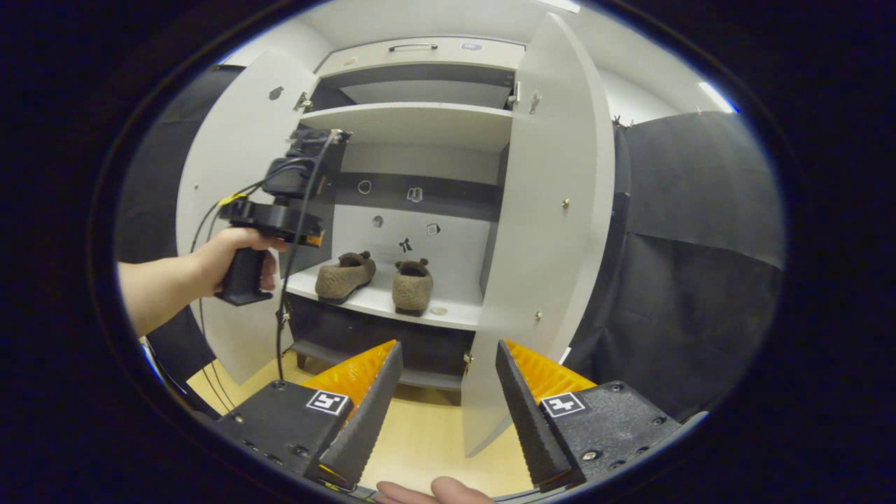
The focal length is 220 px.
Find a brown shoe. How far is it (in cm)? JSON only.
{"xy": [411, 285], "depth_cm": 39.7}
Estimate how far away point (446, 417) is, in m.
0.43
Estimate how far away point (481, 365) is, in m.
0.31
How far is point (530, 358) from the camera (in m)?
0.12
